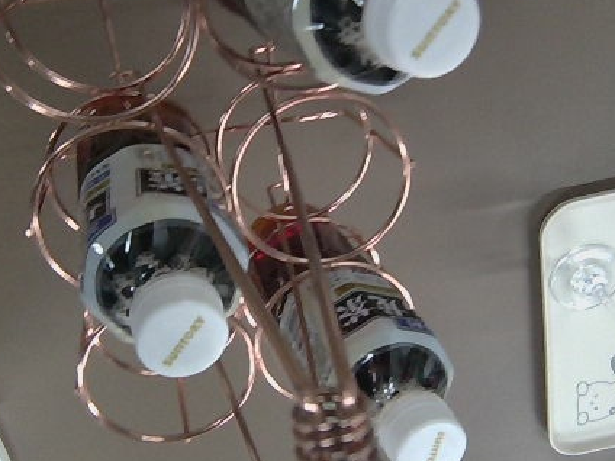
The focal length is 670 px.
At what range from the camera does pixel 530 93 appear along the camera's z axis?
547 millimetres

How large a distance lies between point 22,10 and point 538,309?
0.511 meters

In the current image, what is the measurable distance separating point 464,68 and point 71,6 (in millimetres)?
299

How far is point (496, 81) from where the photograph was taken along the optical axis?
539 millimetres

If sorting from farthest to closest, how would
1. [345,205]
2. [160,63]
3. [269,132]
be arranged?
[345,205], [269,132], [160,63]

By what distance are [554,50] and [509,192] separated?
12.4cm

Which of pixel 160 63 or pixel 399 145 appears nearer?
pixel 160 63

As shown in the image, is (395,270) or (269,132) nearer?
(269,132)

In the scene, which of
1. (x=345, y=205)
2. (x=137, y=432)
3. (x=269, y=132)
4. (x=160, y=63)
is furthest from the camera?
(x=137, y=432)

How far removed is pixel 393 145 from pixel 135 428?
0.367 m

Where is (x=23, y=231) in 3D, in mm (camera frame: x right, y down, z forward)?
(-231, 1, 549)

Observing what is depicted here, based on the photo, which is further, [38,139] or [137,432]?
[137,432]

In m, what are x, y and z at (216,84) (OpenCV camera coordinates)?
(-0.070, -0.112, 0.515)

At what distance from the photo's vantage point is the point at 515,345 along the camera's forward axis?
663mm

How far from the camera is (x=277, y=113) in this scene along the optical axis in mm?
524

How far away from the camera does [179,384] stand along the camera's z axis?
0.636 m

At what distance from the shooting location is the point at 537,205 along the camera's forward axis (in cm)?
59.4

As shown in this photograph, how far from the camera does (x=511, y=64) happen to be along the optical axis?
21.03 inches

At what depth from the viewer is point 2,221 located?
0.543m

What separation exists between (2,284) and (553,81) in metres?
0.486

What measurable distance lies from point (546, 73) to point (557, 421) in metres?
0.374

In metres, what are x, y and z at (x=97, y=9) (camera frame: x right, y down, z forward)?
(-0.150, -0.158, 0.480)

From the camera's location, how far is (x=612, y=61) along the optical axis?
1.780 feet
